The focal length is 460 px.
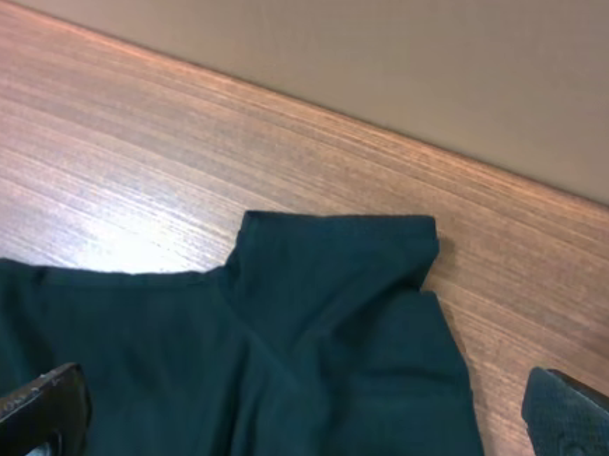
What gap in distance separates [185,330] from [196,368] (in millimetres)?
28

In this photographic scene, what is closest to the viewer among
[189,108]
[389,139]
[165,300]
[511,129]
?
[511,129]

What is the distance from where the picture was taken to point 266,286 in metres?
0.322

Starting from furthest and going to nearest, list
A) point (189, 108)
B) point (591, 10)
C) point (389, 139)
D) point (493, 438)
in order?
1. point (189, 108)
2. point (389, 139)
3. point (493, 438)
4. point (591, 10)

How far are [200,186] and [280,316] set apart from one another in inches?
5.06

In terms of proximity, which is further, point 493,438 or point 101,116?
point 101,116

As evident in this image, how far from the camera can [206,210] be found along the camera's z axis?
0.358m

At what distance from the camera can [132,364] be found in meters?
0.313

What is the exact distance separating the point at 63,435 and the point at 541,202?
1.079 ft

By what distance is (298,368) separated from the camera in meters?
0.297

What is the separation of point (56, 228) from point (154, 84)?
15.7cm

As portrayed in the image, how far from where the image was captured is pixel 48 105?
16.90 inches

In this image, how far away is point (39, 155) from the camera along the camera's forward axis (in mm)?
404

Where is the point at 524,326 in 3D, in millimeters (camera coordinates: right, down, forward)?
(143, 64, 291)

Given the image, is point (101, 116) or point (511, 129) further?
point (101, 116)

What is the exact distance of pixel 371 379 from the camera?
0.947 ft

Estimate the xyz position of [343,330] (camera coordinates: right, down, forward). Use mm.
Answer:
(26, 69, 303)

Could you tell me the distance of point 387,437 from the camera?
0.897 ft

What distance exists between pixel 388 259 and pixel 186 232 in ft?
0.506

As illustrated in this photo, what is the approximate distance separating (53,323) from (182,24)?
0.844 feet

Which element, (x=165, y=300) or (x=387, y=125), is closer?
(x=165, y=300)

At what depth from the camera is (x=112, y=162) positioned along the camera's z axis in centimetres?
39.0

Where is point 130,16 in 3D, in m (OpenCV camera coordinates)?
(-0.155, -0.190, 0.406)
